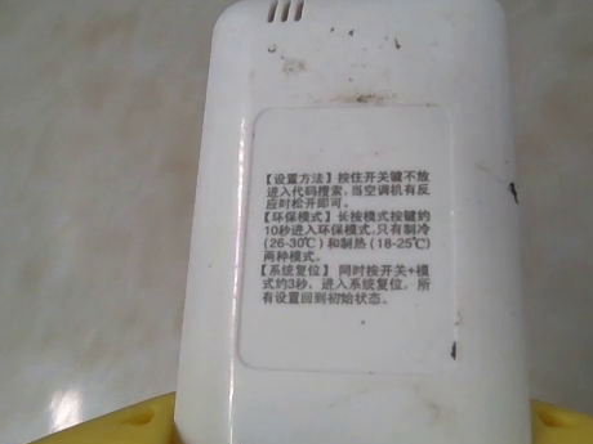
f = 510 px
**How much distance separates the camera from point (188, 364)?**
7.8cm.

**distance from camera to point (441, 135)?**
7.7cm.

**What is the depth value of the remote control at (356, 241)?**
7.6cm.

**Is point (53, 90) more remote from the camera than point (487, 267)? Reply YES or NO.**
YES.

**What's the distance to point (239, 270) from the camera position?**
7.8cm.

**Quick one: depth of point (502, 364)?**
6.8cm.

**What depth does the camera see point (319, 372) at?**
7.2cm.

